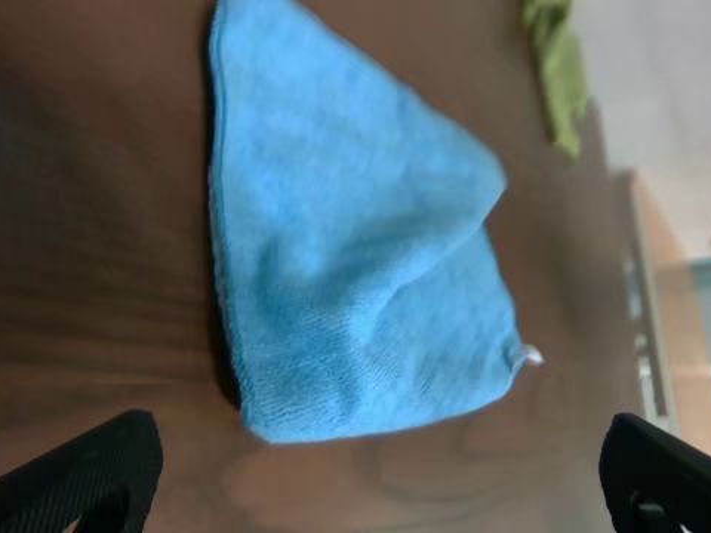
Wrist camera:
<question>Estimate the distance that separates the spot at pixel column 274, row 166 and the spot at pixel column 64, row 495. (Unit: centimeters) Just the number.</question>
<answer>17.7</answer>
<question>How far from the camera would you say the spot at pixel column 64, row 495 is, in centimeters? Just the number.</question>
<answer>7.0</answer>
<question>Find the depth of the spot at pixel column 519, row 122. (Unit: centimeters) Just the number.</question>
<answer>53.7</answer>
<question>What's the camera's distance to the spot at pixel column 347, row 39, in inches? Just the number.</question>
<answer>11.6</answer>
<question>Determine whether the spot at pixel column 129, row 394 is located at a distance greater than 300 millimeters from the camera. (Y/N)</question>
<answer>N</answer>
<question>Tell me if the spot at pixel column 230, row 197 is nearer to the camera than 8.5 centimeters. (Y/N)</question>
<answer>N</answer>
